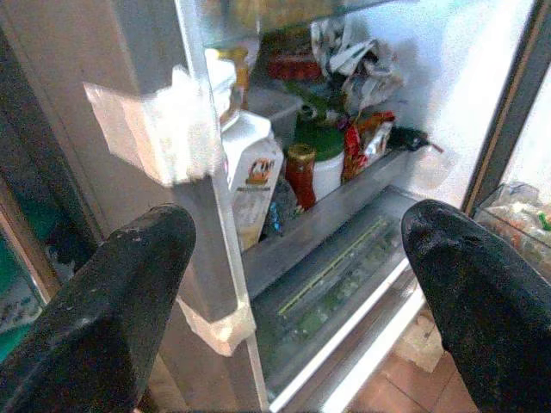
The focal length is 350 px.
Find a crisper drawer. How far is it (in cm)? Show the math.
Location: (306, 313)
Edges: (298, 263), (361, 319)
Size in the image = sqrt((361 - 298)^2 + (319 - 263)^2) = 84 px
True size: about 12.9 cm
Distance from the camera = focal length * true size / size in the image = 350 * 12.9 / 84 = 53.8 cm
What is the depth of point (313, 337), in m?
0.481
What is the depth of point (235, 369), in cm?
27.2
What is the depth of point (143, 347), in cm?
6.9
